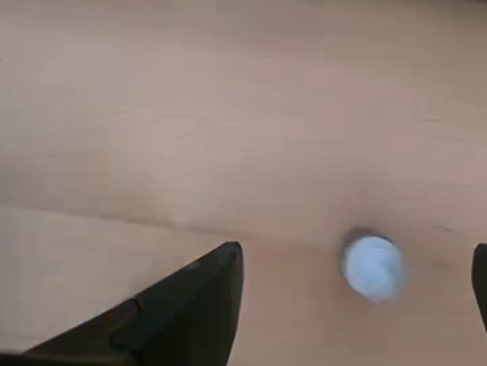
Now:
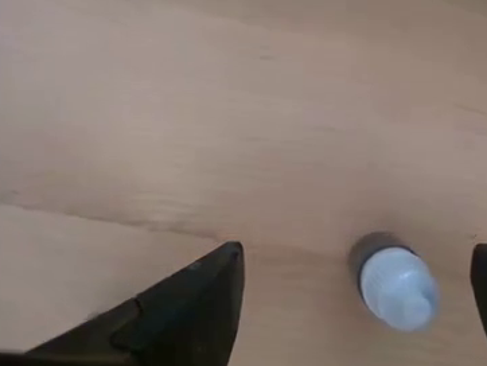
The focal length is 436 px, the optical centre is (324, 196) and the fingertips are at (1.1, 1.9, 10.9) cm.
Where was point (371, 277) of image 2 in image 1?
[360, 267]
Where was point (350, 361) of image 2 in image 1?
[345, 340]
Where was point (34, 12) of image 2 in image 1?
[70, 51]
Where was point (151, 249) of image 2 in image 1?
[170, 246]
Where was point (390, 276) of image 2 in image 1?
[377, 267]
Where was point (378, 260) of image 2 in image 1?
[365, 251]
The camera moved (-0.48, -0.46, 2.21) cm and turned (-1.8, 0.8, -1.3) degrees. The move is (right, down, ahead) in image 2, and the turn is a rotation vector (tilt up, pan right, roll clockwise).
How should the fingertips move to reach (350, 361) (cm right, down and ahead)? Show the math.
In image 1: (345, 340)
Lens distortion: small
Corrected for the turn = (345, 340) rotated by (1.8, -0.8, 1.3) degrees = (336, 325)
Parallax in y = 325 - 361 = -36 px
Pixels from centre = 325 - 196 = 129 px
Depth = (focal length * move down - pixels from centre * move ahead) / parallax = (436 * (-0.46) - 129 * 2.21) / (-36) = (-200.56 - 285.09) / (-36) = -485.65 / (-36) = 13.5 cm
Right of the camera = (x - centre x) * depth / focal length = (350 - 324) * 13.5 / 436 = 0.8 cm
Down from the camera = (y - centre y) * depth / focal length = (361 - 196) * 13.5 / 436 = 5.1 cm
Offset = (right, down, depth) - fingertips = (0.8, 5.1, 13.5) - (1.1, 1.9, 10.9) = (-0.3, 3.2, 2.6) cm
Between the fingers? no
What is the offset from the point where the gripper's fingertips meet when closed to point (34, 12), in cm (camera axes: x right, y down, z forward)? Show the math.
In image 1: (70, 51)
Lens distortion: small
Corrected for the turn = (70, 51) rotated by (1.8, -0.8, 1.3) degrees = (62, 28)
Parallax in x = 62 - 34 = 28 px
Pixels from centre = 62 - 324 = -262 px
Depth = (focal length * move right - pixels from centre * move ahead) / parallax = (436 * (-0.48) - (-262) * 2.21) / 28 = (-209.28 - (-579.02)) / 28 = 369.74 / 28 = 13.2 cm
Right of the camera = (x - centre x) * depth / focal length = (34 - 324) * 13.2 / 436 = -8.8 cm
Down from the camera = (y - centre y) * depth / focal length = (12 - 196) * 13.2 / 436 = -5.6 cm
Offset = (right, down, depth) - fingertips = (-8.8, -5.6, 13.2) - (1.1, 1.9, 10.9) = (-9.9, -7.5, 2.3) cm
Between the fingers? no
